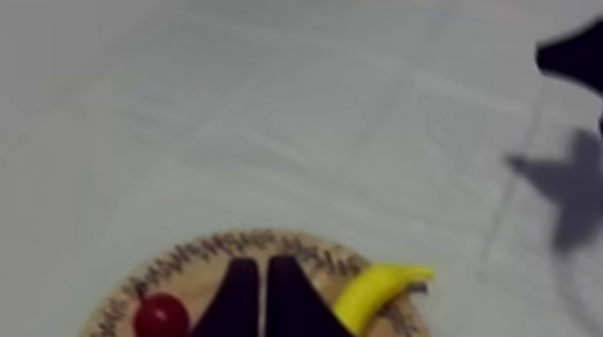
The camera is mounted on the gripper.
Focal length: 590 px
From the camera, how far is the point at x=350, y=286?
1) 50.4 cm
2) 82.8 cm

1

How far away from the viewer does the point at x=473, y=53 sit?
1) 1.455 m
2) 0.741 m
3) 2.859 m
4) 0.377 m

2

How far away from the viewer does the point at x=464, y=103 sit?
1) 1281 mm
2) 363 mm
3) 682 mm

3

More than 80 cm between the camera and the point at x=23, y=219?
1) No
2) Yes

1

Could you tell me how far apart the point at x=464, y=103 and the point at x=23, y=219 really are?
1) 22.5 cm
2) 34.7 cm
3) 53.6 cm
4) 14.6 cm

3

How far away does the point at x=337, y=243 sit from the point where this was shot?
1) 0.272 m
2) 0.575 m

2

